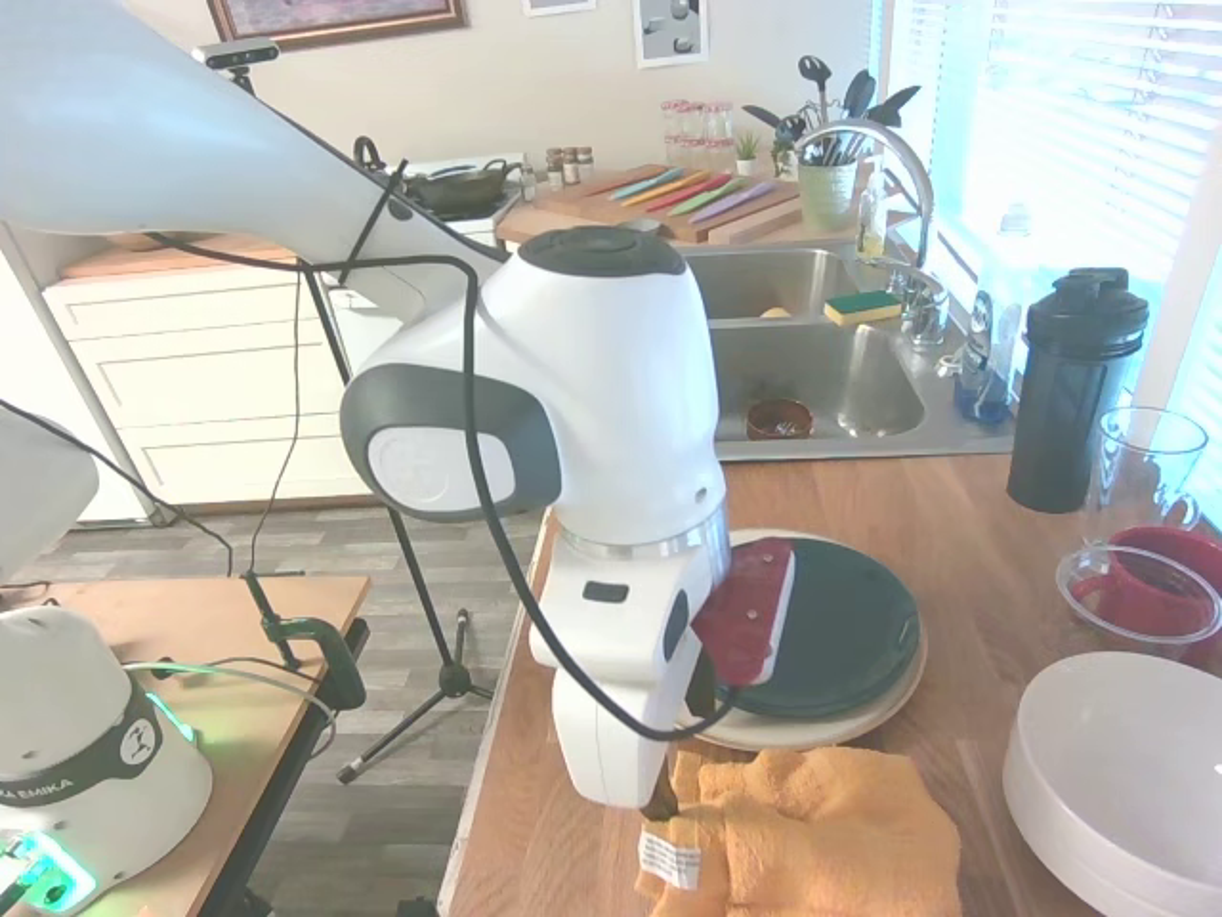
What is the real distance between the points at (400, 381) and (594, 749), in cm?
18.8
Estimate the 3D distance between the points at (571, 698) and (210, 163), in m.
0.303
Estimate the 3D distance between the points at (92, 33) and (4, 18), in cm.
2.8
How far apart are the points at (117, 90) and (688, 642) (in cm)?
36.8
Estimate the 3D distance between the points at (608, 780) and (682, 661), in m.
0.080
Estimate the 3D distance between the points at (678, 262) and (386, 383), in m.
0.135
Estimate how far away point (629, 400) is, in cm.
30.6
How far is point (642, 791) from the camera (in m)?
0.343
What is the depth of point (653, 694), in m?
0.332
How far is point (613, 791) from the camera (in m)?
0.347
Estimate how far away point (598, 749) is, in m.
0.339
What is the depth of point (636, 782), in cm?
33.9
